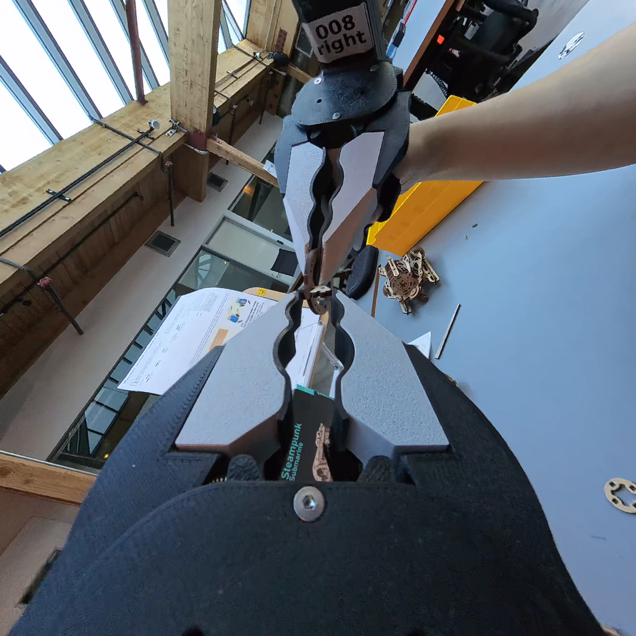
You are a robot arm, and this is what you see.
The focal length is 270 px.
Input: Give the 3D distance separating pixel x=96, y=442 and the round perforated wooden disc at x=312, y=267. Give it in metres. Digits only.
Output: 4.61
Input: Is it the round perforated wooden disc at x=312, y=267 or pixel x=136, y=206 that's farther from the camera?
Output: pixel x=136, y=206
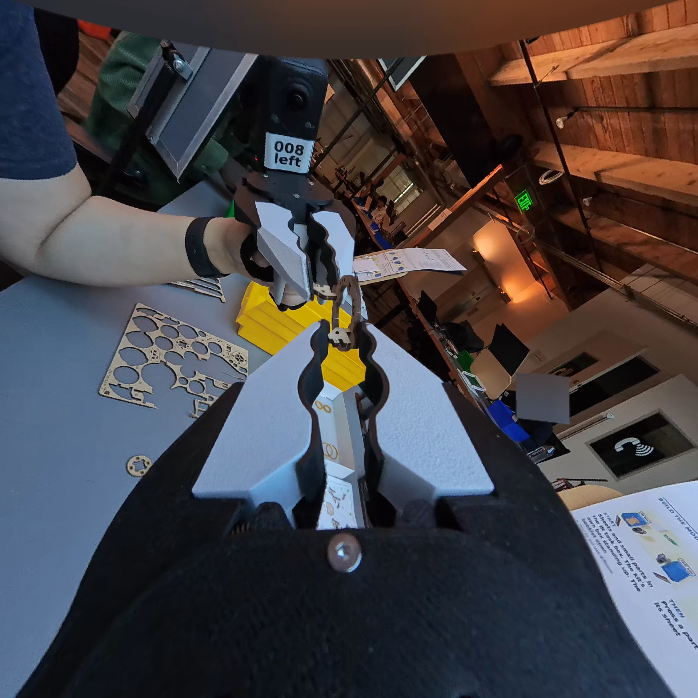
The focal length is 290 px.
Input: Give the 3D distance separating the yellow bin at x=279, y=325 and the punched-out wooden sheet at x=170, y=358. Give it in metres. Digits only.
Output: 0.19
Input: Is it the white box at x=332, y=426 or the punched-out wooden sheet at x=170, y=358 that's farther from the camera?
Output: white box
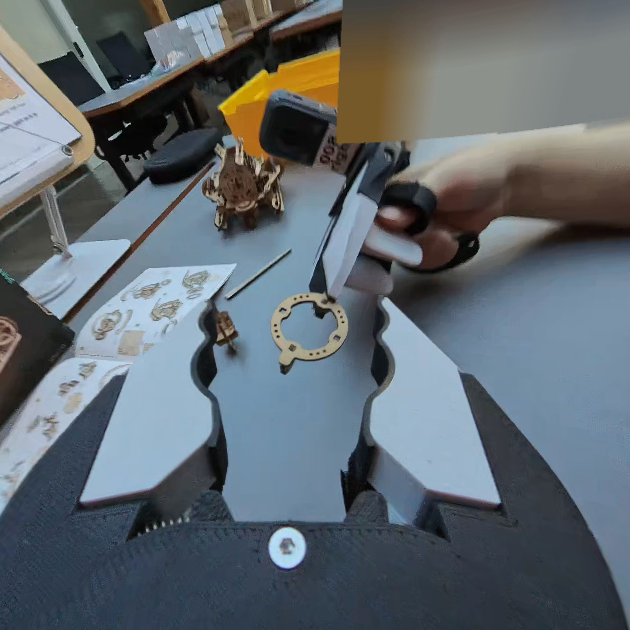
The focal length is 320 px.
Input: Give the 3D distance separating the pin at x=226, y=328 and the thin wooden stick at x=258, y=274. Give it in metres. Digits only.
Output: 0.09
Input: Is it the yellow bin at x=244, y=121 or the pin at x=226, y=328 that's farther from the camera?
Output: yellow bin
